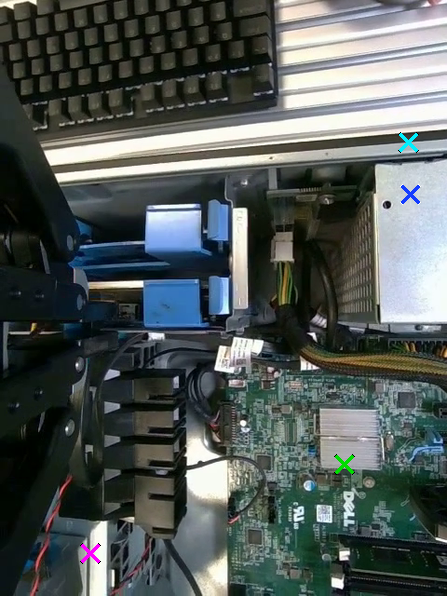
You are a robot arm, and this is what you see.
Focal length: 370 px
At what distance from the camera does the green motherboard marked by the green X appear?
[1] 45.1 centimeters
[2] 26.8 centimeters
[2]
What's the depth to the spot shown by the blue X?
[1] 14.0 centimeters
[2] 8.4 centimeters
[1]
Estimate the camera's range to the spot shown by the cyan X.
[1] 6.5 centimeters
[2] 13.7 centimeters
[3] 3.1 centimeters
[2]
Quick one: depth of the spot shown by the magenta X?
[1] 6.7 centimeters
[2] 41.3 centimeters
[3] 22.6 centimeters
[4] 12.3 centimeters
[3]
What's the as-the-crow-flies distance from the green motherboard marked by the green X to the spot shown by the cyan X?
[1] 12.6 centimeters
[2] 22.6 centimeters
[2]
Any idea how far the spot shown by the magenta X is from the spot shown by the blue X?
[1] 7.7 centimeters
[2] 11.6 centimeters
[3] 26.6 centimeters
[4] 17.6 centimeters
[3]
